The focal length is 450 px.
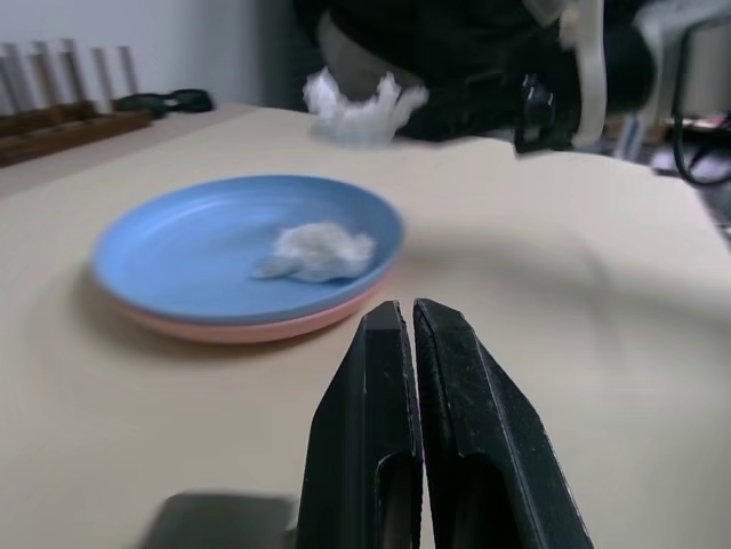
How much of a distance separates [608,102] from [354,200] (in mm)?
178

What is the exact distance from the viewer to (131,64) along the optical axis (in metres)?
0.722

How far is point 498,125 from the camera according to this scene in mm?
257

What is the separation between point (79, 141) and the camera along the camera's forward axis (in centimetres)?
54.9

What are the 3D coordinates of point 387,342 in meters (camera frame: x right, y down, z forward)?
(0.004, 0.011, 0.076)

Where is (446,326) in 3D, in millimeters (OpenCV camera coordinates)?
(14, 9, 80)

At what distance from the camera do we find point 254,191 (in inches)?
14.76

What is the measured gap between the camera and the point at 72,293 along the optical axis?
10.92 inches

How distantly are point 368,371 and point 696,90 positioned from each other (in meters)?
0.267

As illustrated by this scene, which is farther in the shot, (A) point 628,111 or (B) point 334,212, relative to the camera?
(B) point 334,212

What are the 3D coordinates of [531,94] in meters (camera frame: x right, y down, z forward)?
(0.090, -0.100, 0.244)

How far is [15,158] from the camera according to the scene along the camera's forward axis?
489 millimetres

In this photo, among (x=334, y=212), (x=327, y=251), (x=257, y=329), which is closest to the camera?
(x=257, y=329)

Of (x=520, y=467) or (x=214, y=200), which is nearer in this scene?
(x=520, y=467)

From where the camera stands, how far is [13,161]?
48.7 cm

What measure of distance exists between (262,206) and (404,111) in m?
0.155

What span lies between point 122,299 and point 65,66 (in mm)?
577

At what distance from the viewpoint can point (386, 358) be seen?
0.237 feet

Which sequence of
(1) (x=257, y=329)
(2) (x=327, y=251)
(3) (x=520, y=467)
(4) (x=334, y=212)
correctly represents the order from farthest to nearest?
1. (4) (x=334, y=212)
2. (2) (x=327, y=251)
3. (1) (x=257, y=329)
4. (3) (x=520, y=467)

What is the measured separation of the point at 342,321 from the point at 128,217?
0.175 metres

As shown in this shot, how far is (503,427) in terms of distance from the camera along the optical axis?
0.202 feet

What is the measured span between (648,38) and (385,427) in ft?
0.890

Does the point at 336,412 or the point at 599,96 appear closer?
the point at 336,412
